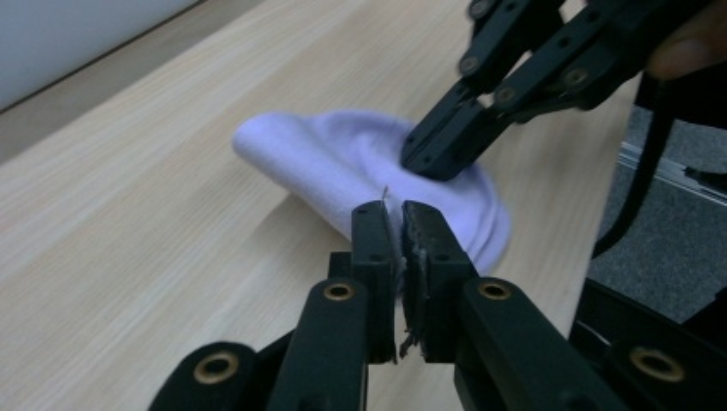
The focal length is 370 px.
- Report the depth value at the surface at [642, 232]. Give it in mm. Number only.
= 997
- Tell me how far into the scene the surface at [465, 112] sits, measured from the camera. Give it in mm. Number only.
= 141
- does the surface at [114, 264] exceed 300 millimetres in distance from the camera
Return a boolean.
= False
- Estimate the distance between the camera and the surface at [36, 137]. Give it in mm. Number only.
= 179
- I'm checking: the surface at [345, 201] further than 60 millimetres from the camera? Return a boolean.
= True
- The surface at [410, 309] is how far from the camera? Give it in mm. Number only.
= 81
